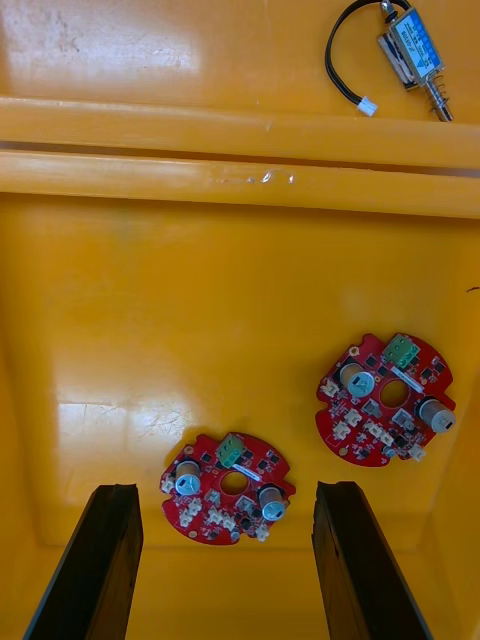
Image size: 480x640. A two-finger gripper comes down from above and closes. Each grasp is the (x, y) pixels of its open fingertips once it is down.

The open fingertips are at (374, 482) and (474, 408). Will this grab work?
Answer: No

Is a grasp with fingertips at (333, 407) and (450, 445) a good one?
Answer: No

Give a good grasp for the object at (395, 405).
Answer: [[328, 455], [451, 392]]

